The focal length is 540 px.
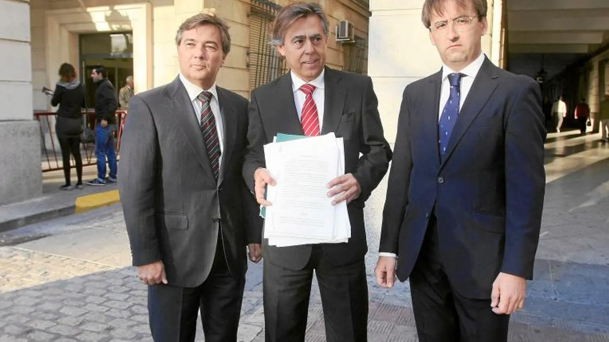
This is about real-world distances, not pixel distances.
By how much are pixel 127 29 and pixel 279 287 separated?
11559 millimetres

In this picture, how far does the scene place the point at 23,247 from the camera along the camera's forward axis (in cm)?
614

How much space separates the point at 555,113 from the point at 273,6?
26282 mm

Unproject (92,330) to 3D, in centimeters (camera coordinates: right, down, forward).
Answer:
(-156, 118, 399)

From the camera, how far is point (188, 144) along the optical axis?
2.57 meters

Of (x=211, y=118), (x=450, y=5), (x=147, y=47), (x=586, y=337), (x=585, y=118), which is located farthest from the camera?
(x=585, y=118)

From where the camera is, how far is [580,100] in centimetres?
3454

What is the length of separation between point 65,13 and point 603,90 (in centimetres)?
2614

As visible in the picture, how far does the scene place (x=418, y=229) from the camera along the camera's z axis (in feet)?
7.84

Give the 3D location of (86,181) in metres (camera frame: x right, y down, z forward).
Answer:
(-3.95, 0.20, 9.82)

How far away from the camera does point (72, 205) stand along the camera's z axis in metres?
7.89

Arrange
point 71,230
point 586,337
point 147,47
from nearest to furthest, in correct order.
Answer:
1. point 586,337
2. point 71,230
3. point 147,47

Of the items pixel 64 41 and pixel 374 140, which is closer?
pixel 374 140

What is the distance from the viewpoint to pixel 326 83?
254 cm

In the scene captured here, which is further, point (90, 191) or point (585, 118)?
point (585, 118)

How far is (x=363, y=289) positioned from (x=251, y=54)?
11633 millimetres

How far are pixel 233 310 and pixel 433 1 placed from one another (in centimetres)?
176

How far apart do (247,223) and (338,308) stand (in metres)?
0.64

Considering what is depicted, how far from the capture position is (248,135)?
2.65 metres

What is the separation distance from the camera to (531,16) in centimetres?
1909

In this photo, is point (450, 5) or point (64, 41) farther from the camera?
point (64, 41)

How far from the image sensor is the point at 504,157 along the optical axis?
2.22m

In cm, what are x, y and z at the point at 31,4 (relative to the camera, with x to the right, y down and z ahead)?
(-677, -414, 1337)
